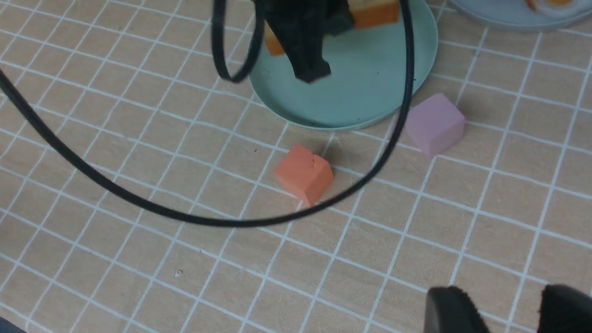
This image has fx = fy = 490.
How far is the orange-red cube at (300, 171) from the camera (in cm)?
44.3
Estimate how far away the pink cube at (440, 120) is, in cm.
40.8
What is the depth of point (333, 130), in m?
0.461
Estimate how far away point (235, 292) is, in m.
0.437
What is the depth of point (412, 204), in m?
0.430
